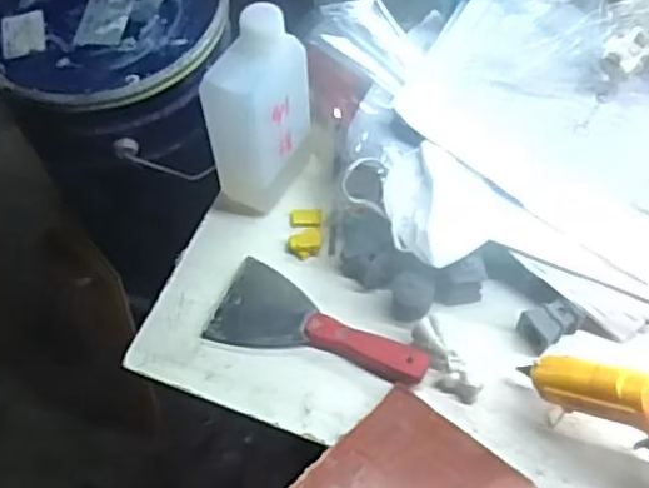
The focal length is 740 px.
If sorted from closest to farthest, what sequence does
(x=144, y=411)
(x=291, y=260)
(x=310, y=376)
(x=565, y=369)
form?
(x=565, y=369), (x=310, y=376), (x=291, y=260), (x=144, y=411)

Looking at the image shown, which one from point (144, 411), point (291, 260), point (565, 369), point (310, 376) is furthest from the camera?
point (144, 411)

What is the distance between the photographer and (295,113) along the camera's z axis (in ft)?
2.427

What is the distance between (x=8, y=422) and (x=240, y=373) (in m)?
1.039

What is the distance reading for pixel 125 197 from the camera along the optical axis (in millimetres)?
985

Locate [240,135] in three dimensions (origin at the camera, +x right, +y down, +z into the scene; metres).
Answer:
(-0.081, -0.104, 0.712)

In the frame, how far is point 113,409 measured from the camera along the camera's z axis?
4.970ft

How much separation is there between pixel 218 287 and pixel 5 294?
1.131 meters

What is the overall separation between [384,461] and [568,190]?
13.13 inches

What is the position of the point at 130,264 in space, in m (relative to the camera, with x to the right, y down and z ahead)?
(-0.269, 0.029, 1.017)

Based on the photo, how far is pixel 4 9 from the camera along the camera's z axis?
2.842 feet

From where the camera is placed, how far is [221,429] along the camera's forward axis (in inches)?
61.09

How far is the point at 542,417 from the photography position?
2.243 ft

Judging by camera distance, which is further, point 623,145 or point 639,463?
point 623,145

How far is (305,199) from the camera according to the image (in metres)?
0.804

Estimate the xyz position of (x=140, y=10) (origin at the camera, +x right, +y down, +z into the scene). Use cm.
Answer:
(-21.7, -27.5, 86.7)

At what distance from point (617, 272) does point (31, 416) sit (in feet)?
4.099

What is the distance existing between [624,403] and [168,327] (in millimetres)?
416

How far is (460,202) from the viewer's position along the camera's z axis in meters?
0.706

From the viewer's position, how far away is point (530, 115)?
0.775 metres

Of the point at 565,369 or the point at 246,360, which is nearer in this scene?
the point at 565,369

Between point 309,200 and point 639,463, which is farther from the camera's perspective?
point 309,200

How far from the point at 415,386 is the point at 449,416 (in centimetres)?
4.0
